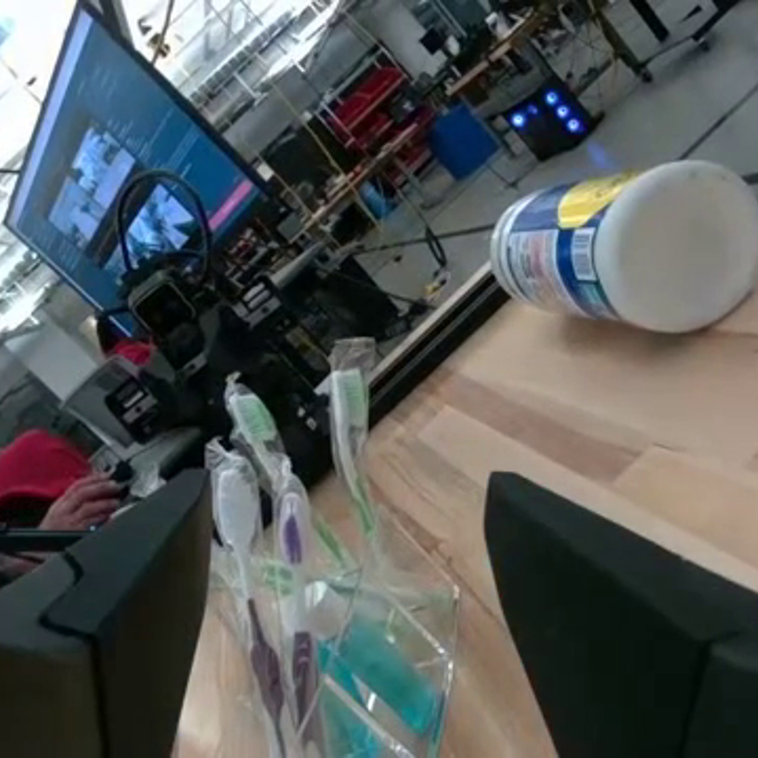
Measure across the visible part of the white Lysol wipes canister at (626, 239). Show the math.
Actual size ~ 10.1 cm
Endpoints: (614, 177), (645, 327)
Apparent size = sqrt((645 - 614)**2 + (327 - 177)**2) = 153 px
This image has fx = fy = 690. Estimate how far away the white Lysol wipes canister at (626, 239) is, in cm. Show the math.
Depth = focal length * actual size / apparent size = 690 * 10.1 / 153 = 45.5 cm
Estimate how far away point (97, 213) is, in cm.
139.5
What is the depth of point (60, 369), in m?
5.357
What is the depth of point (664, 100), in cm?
400.6
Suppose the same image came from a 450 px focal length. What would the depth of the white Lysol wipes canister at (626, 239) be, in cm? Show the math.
Depth = focal length * actual size / apparent size = 450 * 10.1 / 153 = 29.7 cm
